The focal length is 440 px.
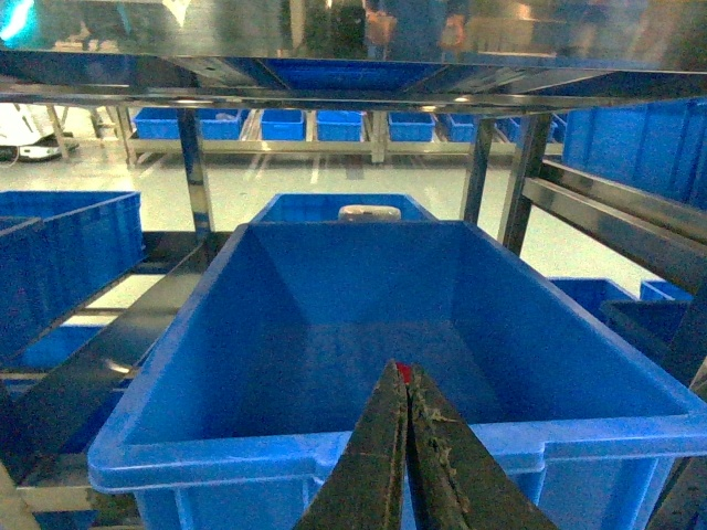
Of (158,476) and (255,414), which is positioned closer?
(158,476)

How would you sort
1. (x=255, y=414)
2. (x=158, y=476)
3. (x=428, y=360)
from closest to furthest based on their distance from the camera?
(x=158, y=476) < (x=255, y=414) < (x=428, y=360)

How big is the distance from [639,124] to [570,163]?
248 millimetres

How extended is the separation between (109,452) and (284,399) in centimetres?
32.7

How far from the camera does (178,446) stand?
22.8 centimetres

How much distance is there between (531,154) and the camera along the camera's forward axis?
39.43 inches

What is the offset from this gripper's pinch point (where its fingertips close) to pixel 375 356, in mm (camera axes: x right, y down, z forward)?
(10, 96, 539)

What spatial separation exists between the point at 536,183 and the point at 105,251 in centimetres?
93.4

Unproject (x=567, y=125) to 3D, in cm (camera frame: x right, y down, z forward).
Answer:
(49.5, -35.9, 106.6)

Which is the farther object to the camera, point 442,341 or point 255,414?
point 442,341

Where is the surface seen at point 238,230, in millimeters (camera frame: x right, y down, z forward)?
(-179, -63, 639)

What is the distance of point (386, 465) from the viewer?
0.068 meters

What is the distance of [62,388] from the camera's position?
0.510 meters

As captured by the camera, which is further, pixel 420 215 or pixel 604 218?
pixel 420 215

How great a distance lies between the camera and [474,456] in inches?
2.75

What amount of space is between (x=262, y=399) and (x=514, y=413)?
0.296 meters

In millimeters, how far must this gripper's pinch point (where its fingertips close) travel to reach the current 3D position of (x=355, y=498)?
41

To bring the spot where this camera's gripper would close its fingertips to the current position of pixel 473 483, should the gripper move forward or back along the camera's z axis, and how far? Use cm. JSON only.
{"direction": "back", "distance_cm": 3.6}

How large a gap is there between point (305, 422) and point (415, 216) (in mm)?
536

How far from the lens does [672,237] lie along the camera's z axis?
58.7cm

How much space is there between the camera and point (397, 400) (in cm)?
8.3

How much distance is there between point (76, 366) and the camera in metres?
0.541

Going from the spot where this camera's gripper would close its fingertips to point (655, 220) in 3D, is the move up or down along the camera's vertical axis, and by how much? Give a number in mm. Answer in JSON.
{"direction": "up", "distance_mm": 103}

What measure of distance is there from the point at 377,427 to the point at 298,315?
64.4 cm

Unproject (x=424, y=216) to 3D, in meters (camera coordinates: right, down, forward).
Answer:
(0.120, -0.109, 0.853)

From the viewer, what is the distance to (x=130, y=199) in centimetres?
103.1

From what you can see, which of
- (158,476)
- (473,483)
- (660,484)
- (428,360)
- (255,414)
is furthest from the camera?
(428,360)
